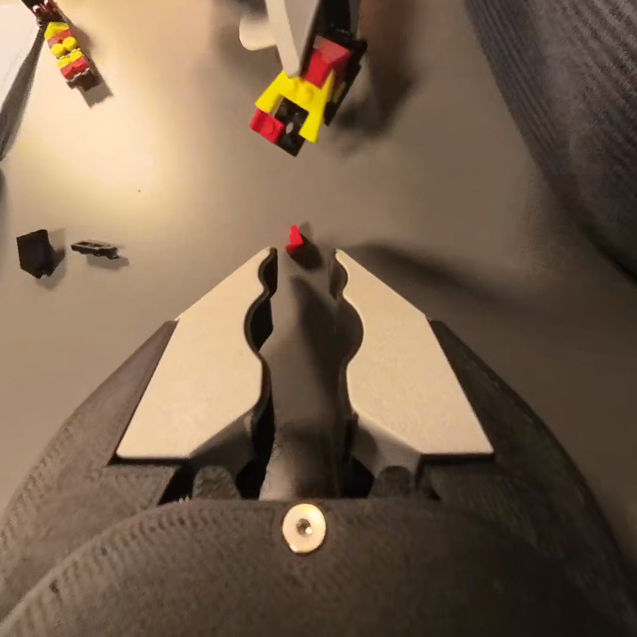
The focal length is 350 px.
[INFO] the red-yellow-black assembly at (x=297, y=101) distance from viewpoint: 12.1 cm
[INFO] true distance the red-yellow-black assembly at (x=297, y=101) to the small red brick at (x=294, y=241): 5.5 cm
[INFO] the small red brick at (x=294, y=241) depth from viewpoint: 15.4 cm
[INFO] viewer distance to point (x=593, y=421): 13.2 cm
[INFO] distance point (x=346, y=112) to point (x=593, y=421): 17.1 cm
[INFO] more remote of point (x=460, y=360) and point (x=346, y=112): point (x=346, y=112)
